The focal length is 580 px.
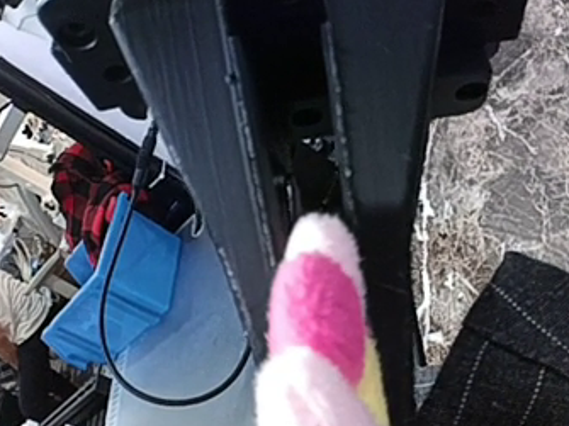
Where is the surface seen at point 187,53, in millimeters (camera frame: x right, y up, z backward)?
(-15, 25, -88)

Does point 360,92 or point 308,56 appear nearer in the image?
point 360,92

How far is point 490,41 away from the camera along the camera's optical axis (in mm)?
125

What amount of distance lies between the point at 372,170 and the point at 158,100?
3.5 cm

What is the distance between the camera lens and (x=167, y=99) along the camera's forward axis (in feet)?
0.291

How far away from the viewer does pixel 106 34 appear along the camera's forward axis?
0.102m

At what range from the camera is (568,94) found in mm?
373

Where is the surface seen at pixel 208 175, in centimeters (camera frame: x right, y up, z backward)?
(-1.2, 0.6, -8.7)

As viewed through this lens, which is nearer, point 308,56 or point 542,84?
point 308,56

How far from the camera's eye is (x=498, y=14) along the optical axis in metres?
0.116

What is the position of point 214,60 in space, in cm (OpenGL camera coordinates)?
(-1.1, 2.3, -8.8)

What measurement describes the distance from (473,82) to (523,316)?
2.33 inches

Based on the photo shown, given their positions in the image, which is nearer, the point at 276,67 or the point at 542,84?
the point at 276,67

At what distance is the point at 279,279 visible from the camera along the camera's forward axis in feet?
0.235

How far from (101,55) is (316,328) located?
0.072 m

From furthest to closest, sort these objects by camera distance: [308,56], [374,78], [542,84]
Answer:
[542,84], [308,56], [374,78]

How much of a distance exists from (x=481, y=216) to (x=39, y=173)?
1.122m

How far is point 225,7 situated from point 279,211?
3.4 cm

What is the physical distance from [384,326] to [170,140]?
4.4cm

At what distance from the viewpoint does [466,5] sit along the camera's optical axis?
0.113 meters

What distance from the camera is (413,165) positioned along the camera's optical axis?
84 mm

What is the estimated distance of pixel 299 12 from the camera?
102mm

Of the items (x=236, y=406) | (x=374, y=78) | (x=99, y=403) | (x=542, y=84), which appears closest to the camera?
(x=374, y=78)
